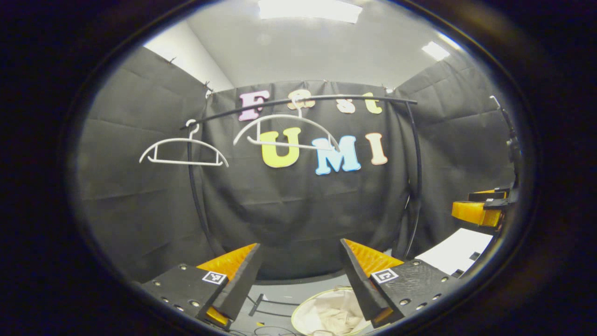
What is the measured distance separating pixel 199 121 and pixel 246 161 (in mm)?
623

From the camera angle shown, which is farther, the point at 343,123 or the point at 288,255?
the point at 343,123

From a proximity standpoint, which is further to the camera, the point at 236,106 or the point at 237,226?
the point at 236,106

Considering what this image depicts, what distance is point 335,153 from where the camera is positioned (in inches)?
46.65

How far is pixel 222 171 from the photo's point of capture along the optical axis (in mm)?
1073

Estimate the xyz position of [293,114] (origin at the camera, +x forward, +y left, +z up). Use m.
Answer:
(1.260, 0.040, 0.562)

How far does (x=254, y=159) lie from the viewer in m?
1.122

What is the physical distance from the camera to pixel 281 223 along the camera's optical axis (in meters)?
1.048

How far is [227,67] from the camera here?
1946 mm

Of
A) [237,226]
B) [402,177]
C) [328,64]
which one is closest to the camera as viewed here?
[237,226]

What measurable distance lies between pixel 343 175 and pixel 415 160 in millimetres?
763

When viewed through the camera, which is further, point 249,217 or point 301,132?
point 301,132

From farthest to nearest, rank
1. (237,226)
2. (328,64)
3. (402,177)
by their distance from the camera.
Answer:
(328,64) → (402,177) → (237,226)

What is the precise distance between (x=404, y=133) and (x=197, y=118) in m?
2.061

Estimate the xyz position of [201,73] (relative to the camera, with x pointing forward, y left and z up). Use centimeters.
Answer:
(134.8, 136.7, 154.8)

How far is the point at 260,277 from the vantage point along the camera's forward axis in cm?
102.1

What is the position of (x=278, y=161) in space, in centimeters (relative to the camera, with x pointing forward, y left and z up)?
(114.1, 14.9, 6.9)

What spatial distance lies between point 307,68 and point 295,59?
33.1cm

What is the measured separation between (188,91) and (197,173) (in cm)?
92.0

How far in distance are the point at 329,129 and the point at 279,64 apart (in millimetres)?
2109

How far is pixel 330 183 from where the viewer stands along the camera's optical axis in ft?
3.686

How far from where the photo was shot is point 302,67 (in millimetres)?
2203

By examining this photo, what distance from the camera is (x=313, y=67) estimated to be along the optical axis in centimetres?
218.6
